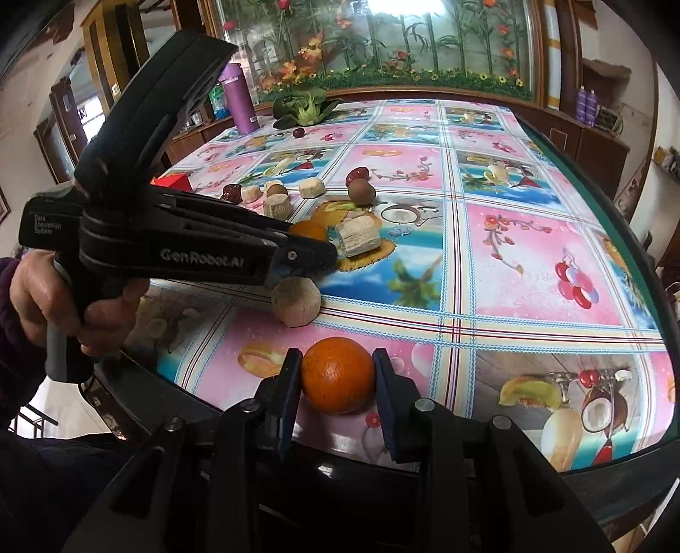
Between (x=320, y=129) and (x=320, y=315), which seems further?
(x=320, y=129)

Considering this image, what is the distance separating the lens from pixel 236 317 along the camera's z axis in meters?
0.161

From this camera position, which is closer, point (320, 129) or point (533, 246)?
point (533, 246)

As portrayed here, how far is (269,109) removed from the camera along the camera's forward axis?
4.023ft

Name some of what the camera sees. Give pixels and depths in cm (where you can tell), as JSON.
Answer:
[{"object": "red box", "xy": [172, 183]}, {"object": "green leafy vegetable", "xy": [304, 109], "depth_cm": 46.4}, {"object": "purple bottle", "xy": [238, 99], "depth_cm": 51.8}]

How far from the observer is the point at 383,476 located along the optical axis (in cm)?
8.8

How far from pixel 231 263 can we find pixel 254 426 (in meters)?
0.060

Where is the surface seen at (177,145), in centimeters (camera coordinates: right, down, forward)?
(-109.3, -97.3, 134.9)

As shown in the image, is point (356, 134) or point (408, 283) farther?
point (356, 134)

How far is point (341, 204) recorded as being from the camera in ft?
0.778

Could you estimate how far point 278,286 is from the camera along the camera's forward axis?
15.2 centimetres

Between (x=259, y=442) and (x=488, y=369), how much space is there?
110 mm

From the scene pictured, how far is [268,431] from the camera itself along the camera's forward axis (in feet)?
0.231

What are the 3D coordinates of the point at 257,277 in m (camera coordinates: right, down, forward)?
(-0.033, -0.004, 0.105)

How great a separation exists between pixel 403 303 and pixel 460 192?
152 millimetres

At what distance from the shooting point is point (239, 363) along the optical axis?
137 millimetres

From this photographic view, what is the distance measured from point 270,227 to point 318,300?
64mm

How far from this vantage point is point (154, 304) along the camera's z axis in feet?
0.593
